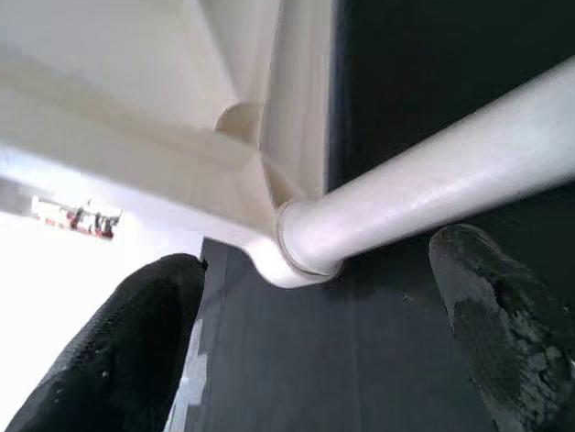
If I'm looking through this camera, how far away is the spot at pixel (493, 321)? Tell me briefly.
Looks like 2.8in.
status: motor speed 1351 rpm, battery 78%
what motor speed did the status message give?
1351 rpm
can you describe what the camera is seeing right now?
a pale round pole meets the corner of a white plastic-looking piece, with a dark surface behind it. two dark, worn gripper fingers poke in from the lower left and lower right. the left edge is very bright, with a small reddish and dark item over there.
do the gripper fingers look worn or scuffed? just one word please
yes
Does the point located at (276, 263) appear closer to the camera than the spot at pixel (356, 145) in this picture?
Yes.
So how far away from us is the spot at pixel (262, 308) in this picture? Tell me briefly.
Roughly 15.2in from the viewpoint.
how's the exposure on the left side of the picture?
very bright, blown out
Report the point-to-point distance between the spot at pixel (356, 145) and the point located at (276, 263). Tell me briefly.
Estimated: 4.3in.
